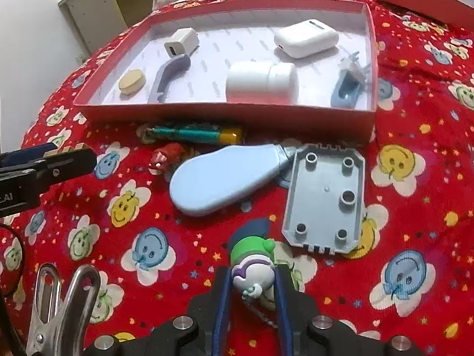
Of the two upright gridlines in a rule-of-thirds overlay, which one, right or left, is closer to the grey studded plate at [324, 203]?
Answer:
Right
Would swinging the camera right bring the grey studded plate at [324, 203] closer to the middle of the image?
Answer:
Yes
